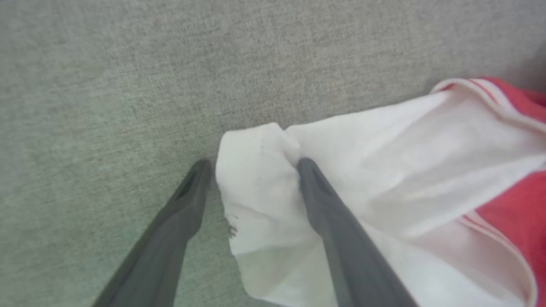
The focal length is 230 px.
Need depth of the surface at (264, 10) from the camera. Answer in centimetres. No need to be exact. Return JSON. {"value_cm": 10}
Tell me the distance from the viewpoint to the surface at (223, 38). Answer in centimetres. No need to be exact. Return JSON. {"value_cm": 9}
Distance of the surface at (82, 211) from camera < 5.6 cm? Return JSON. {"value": false}
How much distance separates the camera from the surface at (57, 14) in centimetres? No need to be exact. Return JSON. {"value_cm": 8}
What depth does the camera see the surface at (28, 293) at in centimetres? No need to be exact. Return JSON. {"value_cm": 9}
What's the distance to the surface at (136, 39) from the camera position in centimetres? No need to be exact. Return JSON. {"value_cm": 9}
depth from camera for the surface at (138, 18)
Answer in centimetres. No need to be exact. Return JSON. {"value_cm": 9}
